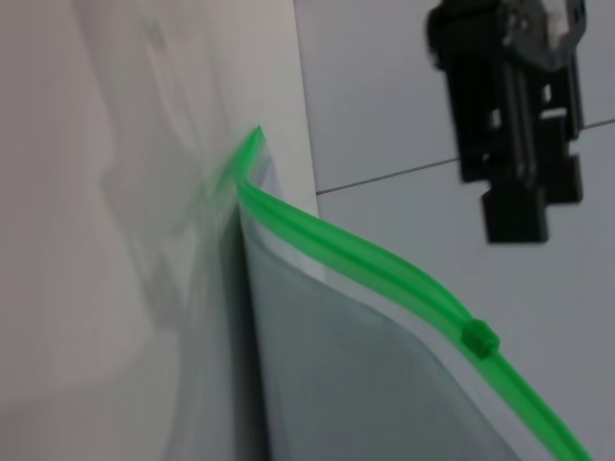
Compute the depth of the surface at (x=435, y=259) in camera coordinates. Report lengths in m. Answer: 0.523 m.
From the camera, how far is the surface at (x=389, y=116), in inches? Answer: Depth: 21.4 in.
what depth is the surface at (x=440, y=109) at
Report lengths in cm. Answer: Around 53.0 cm.
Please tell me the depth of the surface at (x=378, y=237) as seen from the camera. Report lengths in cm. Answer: I'd say 54.1 cm.
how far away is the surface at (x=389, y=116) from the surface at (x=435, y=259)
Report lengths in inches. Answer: Estimated: 5.5 in.
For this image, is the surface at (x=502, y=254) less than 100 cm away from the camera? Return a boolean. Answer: true
